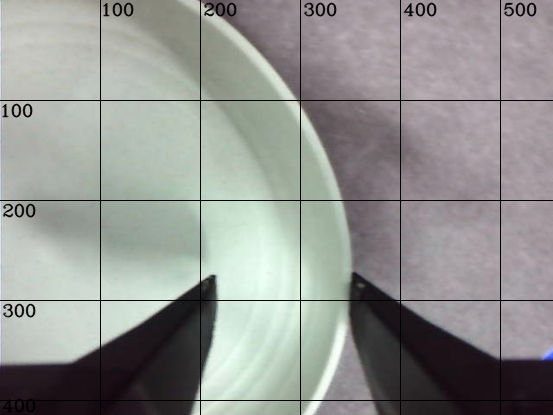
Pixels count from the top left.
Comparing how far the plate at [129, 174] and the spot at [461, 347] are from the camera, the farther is the plate at [129, 174].
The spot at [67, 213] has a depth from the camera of 15.2 cm.
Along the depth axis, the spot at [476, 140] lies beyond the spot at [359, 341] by 6.0 cm.
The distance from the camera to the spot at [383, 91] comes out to 14.4 cm.
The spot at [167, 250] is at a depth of 15.2 cm.
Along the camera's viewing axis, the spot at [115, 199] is 15.0 cm out.
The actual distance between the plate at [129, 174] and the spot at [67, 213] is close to 2.9 cm.
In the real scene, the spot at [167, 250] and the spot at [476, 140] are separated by 12.4 cm, point to point.
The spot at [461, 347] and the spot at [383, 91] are 9.9 cm apart.
